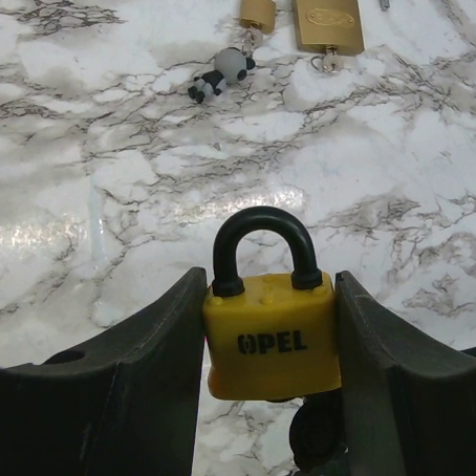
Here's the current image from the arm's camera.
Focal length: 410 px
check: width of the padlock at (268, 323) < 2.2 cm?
No
